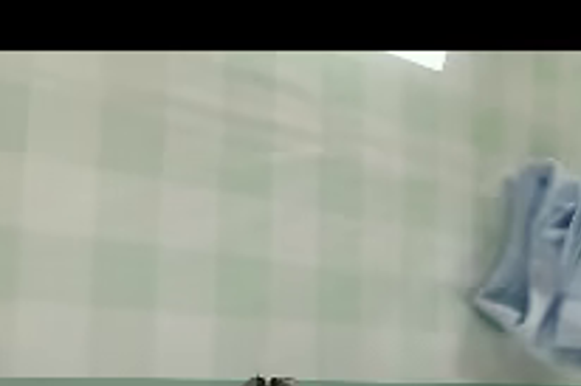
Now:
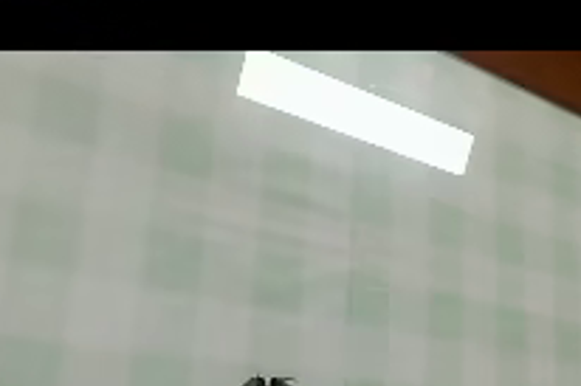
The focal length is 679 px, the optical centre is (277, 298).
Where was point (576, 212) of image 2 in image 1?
[555, 98]
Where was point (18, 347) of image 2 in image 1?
out of view
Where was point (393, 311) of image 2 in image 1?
[366, 199]
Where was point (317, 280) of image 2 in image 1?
[287, 167]
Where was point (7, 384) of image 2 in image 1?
out of view
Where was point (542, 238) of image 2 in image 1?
[519, 124]
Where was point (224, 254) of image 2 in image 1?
[190, 140]
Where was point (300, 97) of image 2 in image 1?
out of view
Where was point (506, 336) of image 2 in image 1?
[479, 225]
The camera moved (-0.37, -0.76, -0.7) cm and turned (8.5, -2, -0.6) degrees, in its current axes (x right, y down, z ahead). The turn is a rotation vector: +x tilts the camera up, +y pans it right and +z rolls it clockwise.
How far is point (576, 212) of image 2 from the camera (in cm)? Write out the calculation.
In image 1: (555, 98)
Lens distortion: small
Without the rotation = (555, 98) rotated by (-8.5, 2, 0.6) degrees = (575, 204)
Shift in y = 204 - 212 = -8 px, too small to triangulate
Estimated depth ~ 64.9 cm
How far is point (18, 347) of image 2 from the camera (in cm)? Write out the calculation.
In image 1: out of view, so can't triangulate
Estimated depth ~ 36.4 cm
